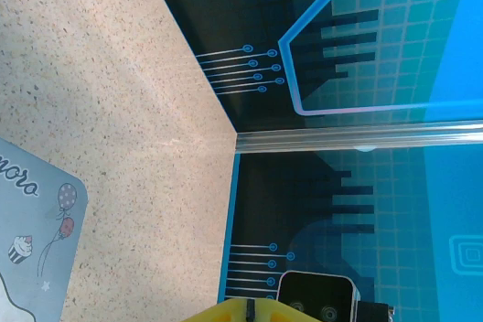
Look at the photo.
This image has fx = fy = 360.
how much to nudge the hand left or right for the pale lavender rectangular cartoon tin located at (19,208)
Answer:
Roughly 126 millimetres left.
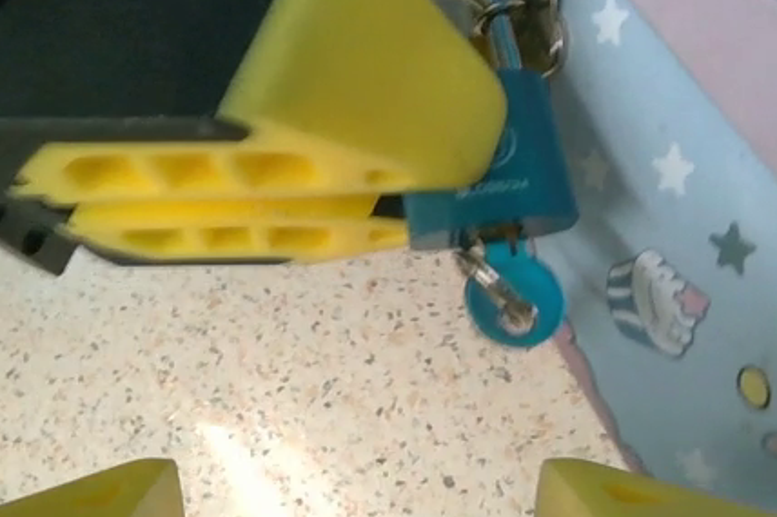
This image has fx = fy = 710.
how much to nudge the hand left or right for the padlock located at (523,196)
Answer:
Roughly 23 millimetres right.
